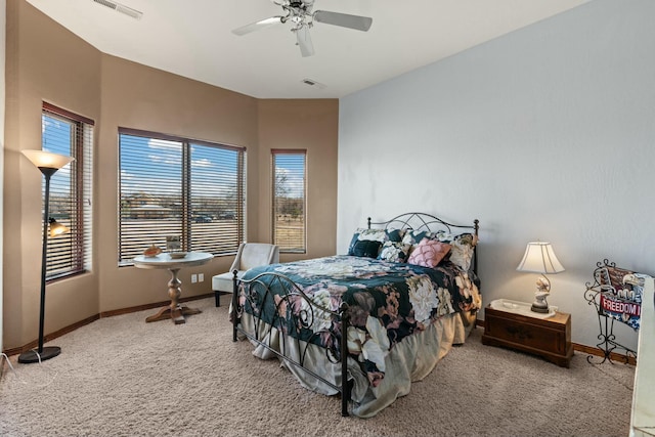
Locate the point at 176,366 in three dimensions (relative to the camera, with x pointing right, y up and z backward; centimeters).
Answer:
(-132, -130, -289)

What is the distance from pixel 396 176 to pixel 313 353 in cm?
298

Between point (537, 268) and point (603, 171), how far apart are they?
107 centimetres

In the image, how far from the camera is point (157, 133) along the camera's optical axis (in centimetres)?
459

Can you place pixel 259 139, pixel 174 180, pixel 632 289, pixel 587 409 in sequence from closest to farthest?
pixel 587 409 → pixel 632 289 → pixel 174 180 → pixel 259 139

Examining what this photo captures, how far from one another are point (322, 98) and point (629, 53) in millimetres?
3895

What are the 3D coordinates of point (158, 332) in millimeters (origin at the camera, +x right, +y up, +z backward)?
(-1901, -1275, -3711)

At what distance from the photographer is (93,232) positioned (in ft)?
13.4

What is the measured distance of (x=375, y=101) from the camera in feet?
16.6

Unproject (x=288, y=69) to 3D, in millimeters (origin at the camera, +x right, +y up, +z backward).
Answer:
(-536, 2034, -4500)

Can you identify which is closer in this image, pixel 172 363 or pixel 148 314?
pixel 172 363

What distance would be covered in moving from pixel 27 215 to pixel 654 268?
5.69 m

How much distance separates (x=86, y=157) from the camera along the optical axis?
4043 millimetres

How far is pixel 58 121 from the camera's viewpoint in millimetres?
3648

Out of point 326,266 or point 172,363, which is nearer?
point 172,363

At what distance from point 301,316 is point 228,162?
3.56m

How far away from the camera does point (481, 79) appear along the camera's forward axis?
3.88 m

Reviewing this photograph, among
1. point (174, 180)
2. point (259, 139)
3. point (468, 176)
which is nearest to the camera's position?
point (468, 176)

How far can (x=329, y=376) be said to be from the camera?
2.43m

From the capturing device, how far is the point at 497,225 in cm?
372

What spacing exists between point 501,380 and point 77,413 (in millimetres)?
3108

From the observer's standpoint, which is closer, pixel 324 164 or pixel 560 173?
pixel 560 173

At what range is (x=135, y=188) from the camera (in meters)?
4.48
